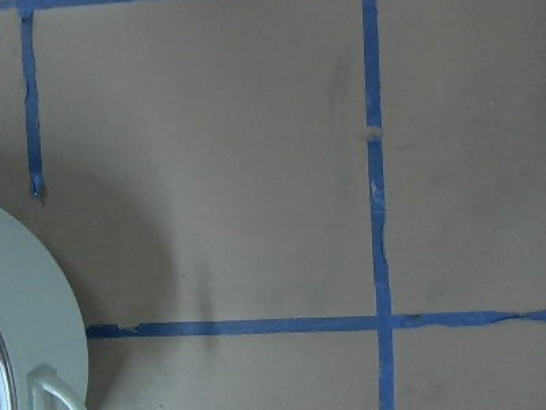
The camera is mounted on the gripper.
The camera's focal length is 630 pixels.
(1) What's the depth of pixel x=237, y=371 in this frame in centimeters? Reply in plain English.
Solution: The range from the camera to pixel x=237, y=371 is 44.3 cm.
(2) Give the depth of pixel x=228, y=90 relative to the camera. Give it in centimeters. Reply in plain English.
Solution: The distance from the camera to pixel x=228, y=90 is 44.1 cm.
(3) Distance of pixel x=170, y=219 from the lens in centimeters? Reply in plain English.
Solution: Pixel x=170, y=219 sits 44.3 cm from the camera.
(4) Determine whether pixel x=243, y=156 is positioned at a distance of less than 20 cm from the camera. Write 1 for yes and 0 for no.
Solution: 0
